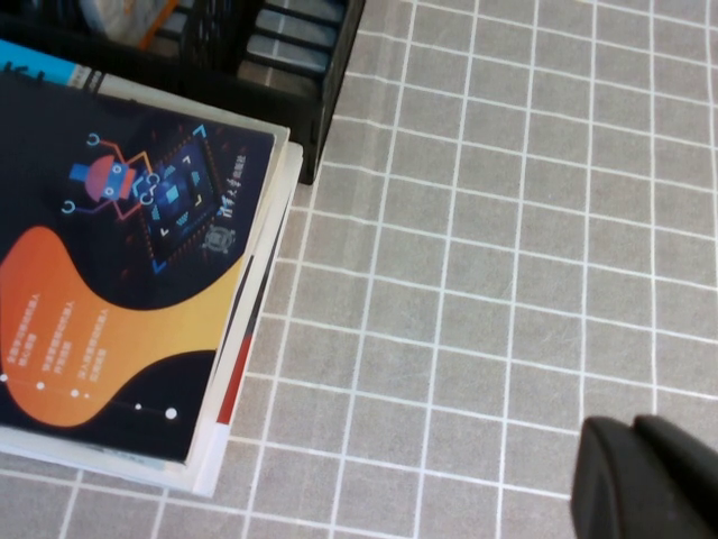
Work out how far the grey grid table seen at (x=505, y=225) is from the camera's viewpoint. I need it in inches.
18.6
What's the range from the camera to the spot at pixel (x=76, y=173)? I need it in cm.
33.6
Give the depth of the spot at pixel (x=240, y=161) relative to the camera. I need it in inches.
13.7
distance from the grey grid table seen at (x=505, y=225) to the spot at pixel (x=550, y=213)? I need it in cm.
3.5
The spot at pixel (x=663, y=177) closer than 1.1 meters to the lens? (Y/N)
Y.
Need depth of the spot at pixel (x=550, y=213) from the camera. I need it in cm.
47.9
